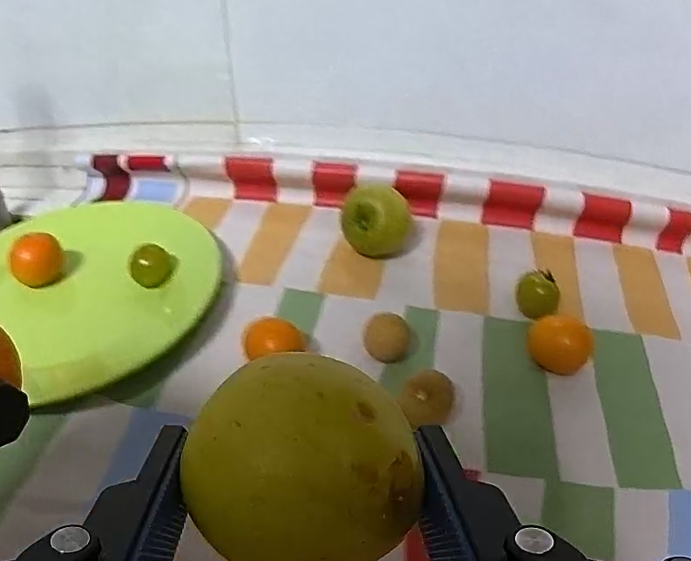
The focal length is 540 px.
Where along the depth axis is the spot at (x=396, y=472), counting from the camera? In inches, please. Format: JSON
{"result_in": 3.6}

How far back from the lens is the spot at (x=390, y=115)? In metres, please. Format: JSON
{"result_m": 0.399}

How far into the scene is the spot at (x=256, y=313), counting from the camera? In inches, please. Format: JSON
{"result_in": 12.8}

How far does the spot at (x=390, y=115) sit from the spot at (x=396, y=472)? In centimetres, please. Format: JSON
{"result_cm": 34.8}

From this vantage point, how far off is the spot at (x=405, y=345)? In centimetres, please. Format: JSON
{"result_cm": 28.6}

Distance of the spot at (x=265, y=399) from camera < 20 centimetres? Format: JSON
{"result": true}

